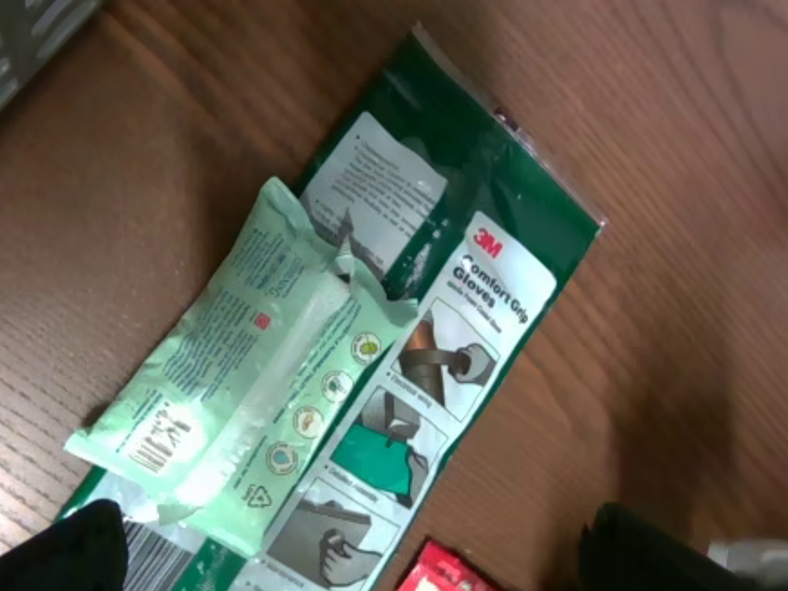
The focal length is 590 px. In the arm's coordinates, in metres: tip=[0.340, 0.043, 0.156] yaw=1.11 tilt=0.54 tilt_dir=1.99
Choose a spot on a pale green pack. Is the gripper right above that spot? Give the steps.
Pale green pack: at (208, 431)
Where the gripper would land: (221, 401)
Error right in the picture ~ -0.005 m
Error up in the picture ~ -0.011 m
Picture right, in the arm's axes = (cos(yaw), sin(yaw)) = (cos(1.11), sin(1.11)) = (0.445, 0.896)
Picture up, in the arm's axes = (-sin(yaw), cos(yaw)) = (-0.896, 0.445)
Move = error right * picture right + error up * picture up = -0.005 * (0.445, 0.896) + (-0.011) * (-0.896, 0.445) = (0.008, -0.009) m
Target = tip + move = (0.340, 0.043) + (0.008, -0.009) = (0.348, 0.034) m
Length of the move = sqrt(0.008**2 + (-0.009)**2) = 0.012 m
Lined up (within 0.02 m)? 0.012 < 0.02, so yes
